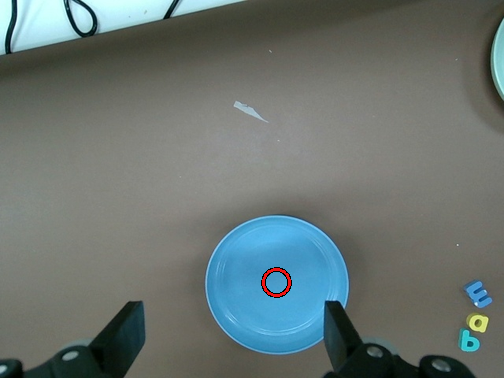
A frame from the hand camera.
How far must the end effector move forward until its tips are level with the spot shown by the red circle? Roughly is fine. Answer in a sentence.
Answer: Along the tool axis, the spot shown by the red circle sits beyond the tool tip by 27 cm.
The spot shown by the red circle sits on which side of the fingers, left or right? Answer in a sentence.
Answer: Relative to the gripper, the spot shown by the red circle is on the right.
